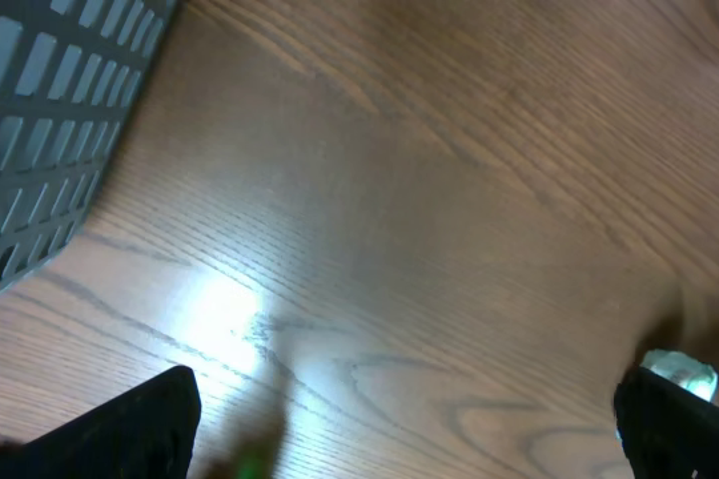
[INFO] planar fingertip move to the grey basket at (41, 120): 16.9 cm left / 3.5 cm up
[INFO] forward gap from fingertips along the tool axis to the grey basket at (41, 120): 13.3 cm
